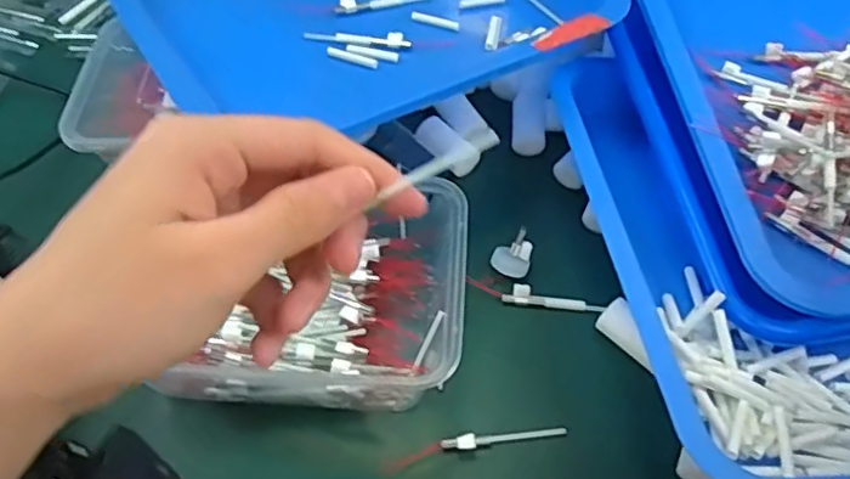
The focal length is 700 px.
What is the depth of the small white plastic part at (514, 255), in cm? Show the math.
Endpoints: (497, 272), (532, 243)
True size ~ 2.5 cm
Size in the image = sqrt((532 - 497)**2 + (272 - 243)**2) = 45 px
Depth = focal length * true size / size in the image = 700 * 2.5 / 45 = 38.9 cm
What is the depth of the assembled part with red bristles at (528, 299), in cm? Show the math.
Endpoints: (466, 278), (605, 309)
True size ~ 7.8 cm
Size in the image = sqrt((605 - 466)**2 + (309 - 278)**2) = 142 px
Depth = focal length * true size / size in the image = 700 * 7.8 / 142 = 38.5 cm
